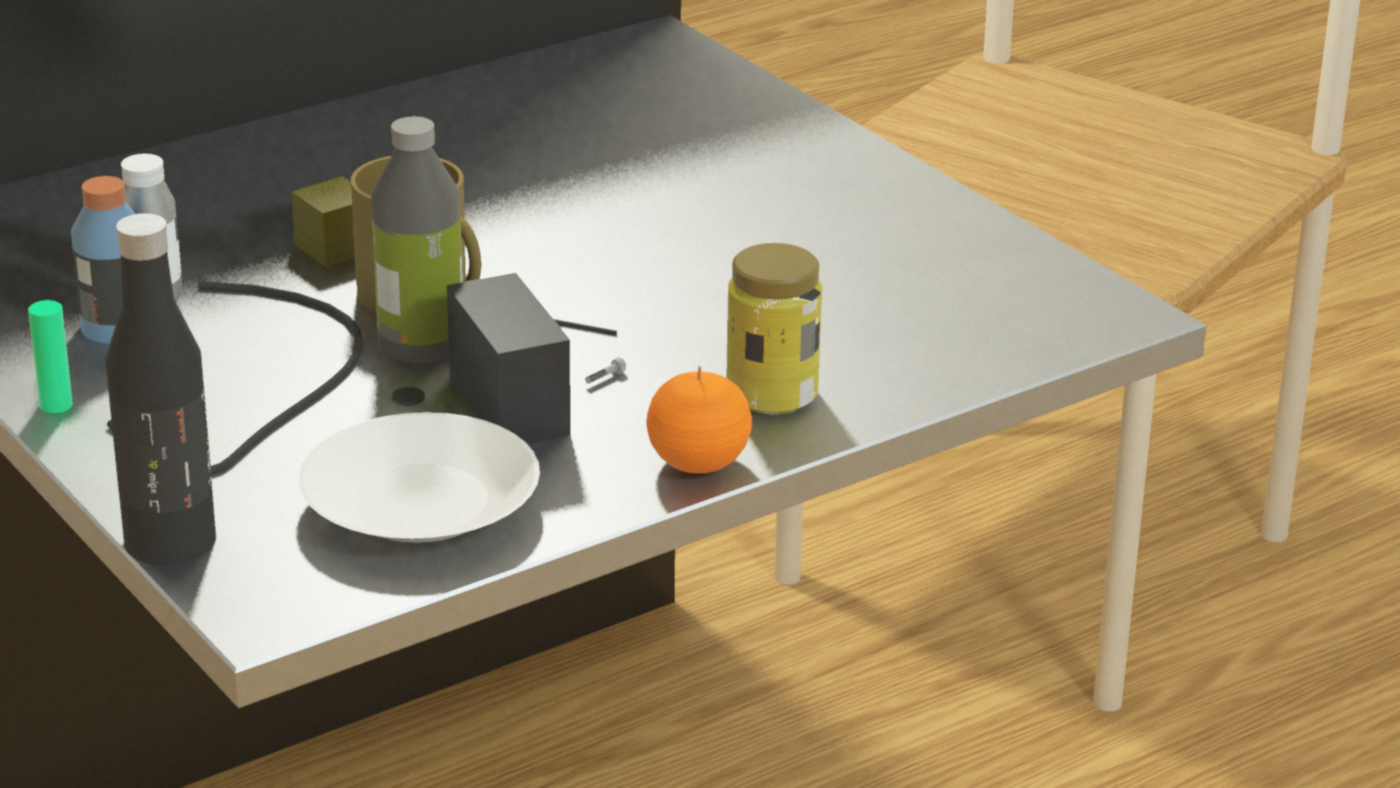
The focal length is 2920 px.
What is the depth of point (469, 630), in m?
2.876
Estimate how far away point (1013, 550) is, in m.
3.122
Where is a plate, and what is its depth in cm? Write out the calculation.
Pixel: (419, 476)
Opposite edges: (299, 477), (538, 477)
Apparent span = 538 − 299 = 239 px
Actual span ≈ 15.9 cm
Depth = focal length × actual span / apparent span = 2920 × 15.9 / 239 = 194.3 cm
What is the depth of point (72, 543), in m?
2.557
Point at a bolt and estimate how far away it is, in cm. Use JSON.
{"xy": [615, 367], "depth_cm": 210.4}
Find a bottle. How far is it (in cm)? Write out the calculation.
Pixel: (158, 408)
Opposite edges: (108, 393), (203, 385)
Apparent span = √((203 − 108)² + (393 − 385)²) = 95 px
Actual span ≈ 6.0 cm
Depth = focal length × actual span / apparent span = 2920 × 6.0 / 95 = 184.4 cm
